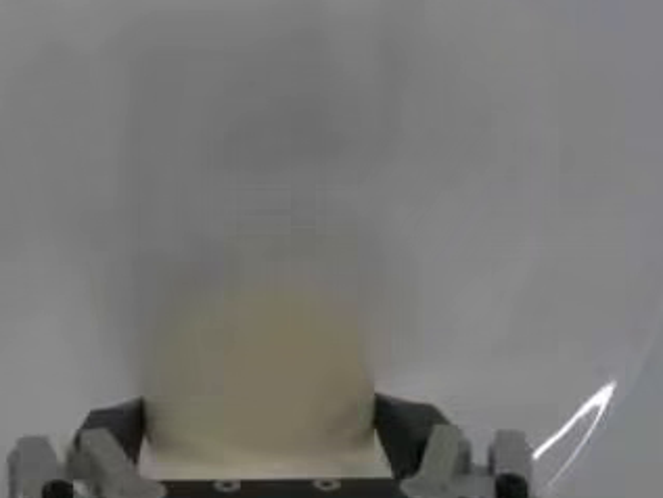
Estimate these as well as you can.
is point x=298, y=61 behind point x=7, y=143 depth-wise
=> Yes
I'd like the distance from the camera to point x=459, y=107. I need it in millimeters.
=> 263 millimetres
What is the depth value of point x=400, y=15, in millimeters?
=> 251 millimetres
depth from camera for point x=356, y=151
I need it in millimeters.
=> 251 millimetres
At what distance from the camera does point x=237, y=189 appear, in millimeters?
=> 237 millimetres
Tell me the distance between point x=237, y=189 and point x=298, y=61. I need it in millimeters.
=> 49 millimetres
